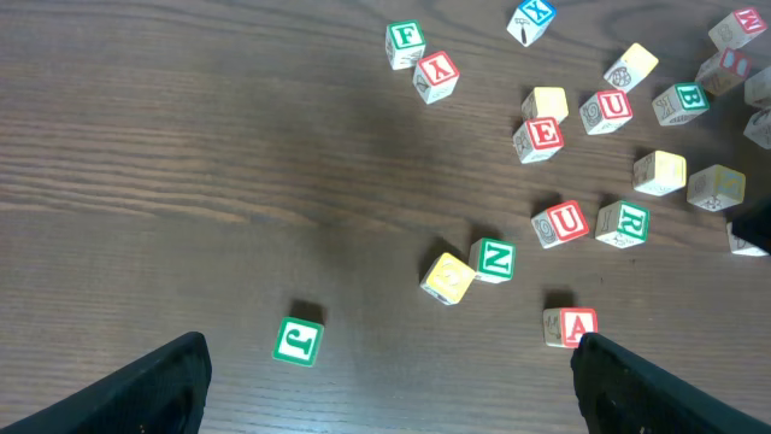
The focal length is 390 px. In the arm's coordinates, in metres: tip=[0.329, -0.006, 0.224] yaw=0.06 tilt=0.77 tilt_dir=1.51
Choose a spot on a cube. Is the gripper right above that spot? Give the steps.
Cube: pixel (298, 342)
Going straight down, the gripper lands at: (354, 344)
Error right in the image ≈ -0.042 m
Error up in the image ≈ 0.002 m
Image right, in the arm's axes = (cos(yaw), sin(yaw)) = (cos(0.06), sin(0.06)) = (0.998, 0.060)
Image up, in the arm's axes = (-sin(yaw), cos(yaw)) = (-0.060, 0.998)
Move = error right · image right + error up · image up = -0.042 · (0.998, 0.060) + 0.002 · (-0.060, 0.998) = (-0.042, -0.001) m
Goal = tip + move = (0.329, -0.006) + (-0.042, -0.001) = (0.287, -0.007) m
Distance to move = √((-0.042)² + (-0.001)²) = 0.042 m
Lined up (within 0.02 m)? 0.042 ≥ 0.02, so no
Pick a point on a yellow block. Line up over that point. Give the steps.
Yellow block: pixel (451, 275)
Going straight down, the gripper lands at: (354, 344)
Error right in the image ≈ 0.073 m
Error up in the image ≈ 0.053 m
Image right, in the arm's axes = (cos(yaw), sin(yaw)) = (cos(0.06), sin(0.06)) = (0.998, 0.060)
Image up, in the arm's axes = (-sin(yaw), cos(yaw)) = (-0.060, 0.998)
Move = error right · image right + error up · image up = 0.073 · (0.998, 0.060) + 0.053 · (-0.060, 0.998) = (0.070, 0.057) m
Goal = tip + move = (0.329, -0.006) + (0.070, 0.057) = (0.399, 0.051) m
Distance to move = √(0.070² + 0.057²) = 0.090 m
Lined up before moving (within 0.02 m)? 0.090 ≥ 0.02, so no
